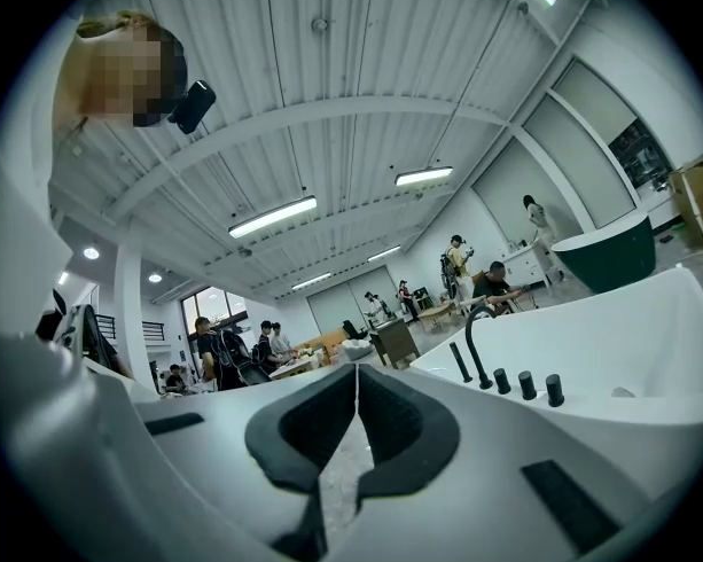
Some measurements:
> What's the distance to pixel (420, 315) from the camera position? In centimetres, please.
397.1 centimetres.
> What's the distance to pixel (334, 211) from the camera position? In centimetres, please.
301.2 centimetres.
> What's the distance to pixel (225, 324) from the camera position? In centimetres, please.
507.7 centimetres.
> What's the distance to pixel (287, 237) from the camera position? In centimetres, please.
290.3 centimetres.
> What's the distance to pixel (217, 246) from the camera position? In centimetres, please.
242.9 centimetres.
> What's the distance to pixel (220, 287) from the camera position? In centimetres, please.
319.1 centimetres.
